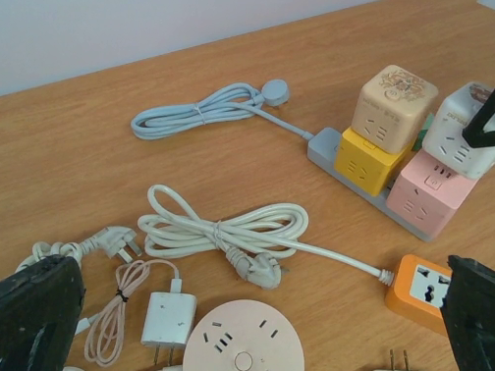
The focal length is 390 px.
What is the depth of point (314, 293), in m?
0.377
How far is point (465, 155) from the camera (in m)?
0.323
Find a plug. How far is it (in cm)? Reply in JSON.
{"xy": [414, 296], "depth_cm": 34.5}
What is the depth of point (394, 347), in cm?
34.6
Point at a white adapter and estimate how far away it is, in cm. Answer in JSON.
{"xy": [245, 341], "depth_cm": 32.4}
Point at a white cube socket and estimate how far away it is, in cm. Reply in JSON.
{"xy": [395, 101], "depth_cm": 34.4}
